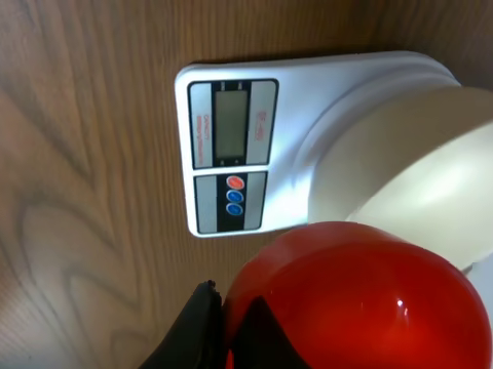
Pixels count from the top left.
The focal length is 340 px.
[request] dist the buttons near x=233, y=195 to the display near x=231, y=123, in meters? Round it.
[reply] That's roughly 0.07 meters.
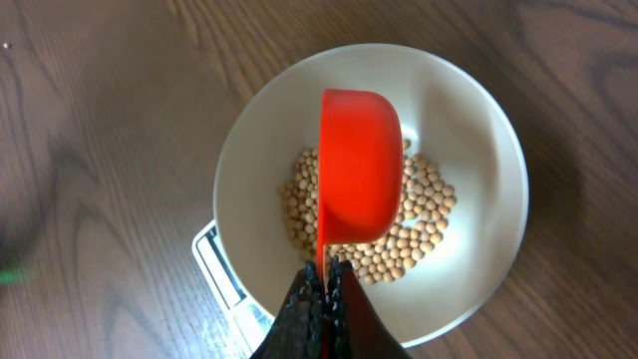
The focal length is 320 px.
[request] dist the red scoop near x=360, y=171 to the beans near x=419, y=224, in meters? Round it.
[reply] That's roughly 0.13 meters.
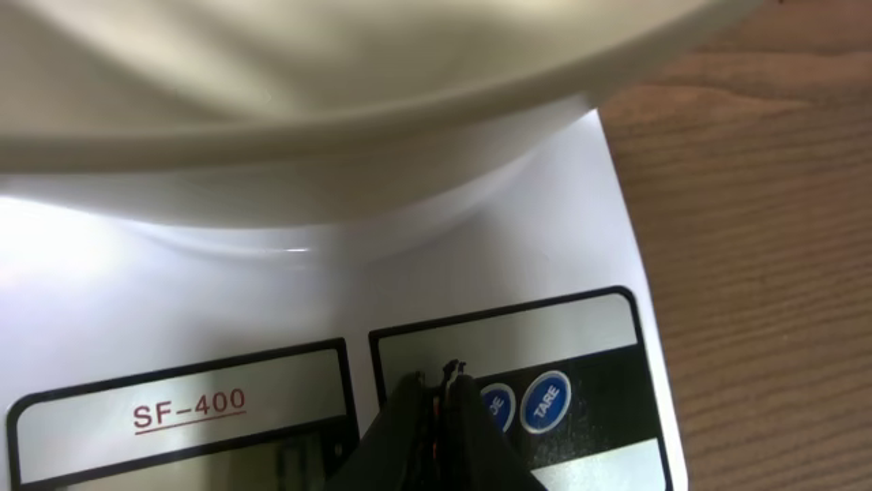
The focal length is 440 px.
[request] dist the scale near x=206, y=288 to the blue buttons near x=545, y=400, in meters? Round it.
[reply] That's roughly 0.08 meters.
